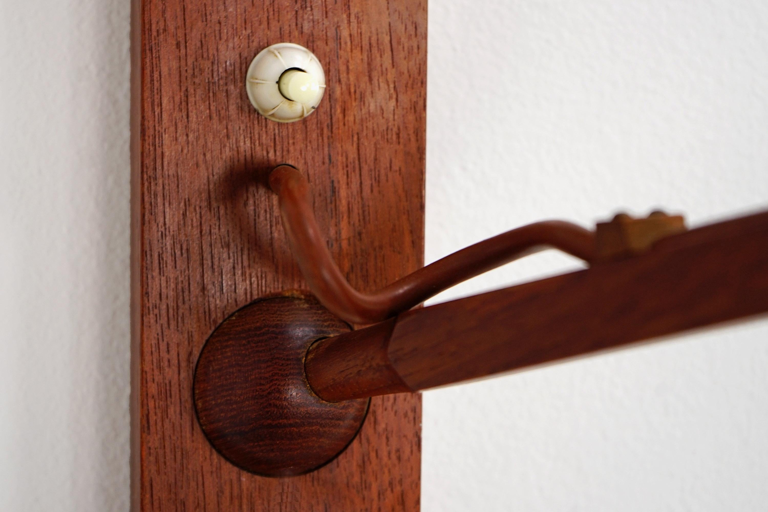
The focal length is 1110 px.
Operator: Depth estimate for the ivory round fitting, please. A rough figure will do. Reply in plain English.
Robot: From where the picture was taken, the ivory round fitting is about 24 cm away.
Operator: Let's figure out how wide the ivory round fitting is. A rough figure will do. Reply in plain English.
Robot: The real width of the ivory round fitting is roughly 2 cm.
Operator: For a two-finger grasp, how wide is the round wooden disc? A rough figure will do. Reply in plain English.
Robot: To grasp the round wooden disc, the gripper must open about 4 cm.
